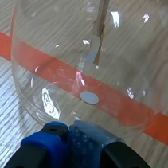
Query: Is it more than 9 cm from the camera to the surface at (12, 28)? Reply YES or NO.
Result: YES
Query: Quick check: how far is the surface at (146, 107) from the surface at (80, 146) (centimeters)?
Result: About 8.0 cm
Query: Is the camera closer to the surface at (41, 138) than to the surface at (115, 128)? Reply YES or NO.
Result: YES
